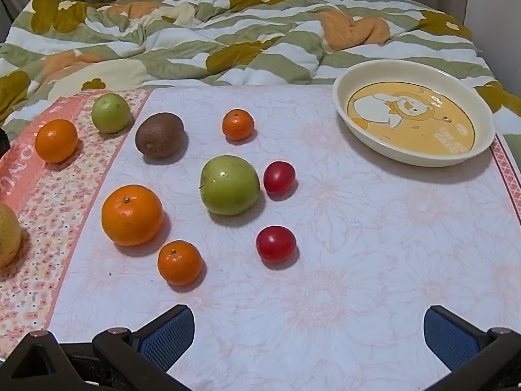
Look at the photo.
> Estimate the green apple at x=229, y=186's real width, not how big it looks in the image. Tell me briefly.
Looks like 0.053 metres.
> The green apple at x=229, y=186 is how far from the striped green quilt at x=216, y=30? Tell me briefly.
Best guess: 0.877 metres.
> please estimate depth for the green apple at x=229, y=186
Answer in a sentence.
I'd estimate 0.306 metres.
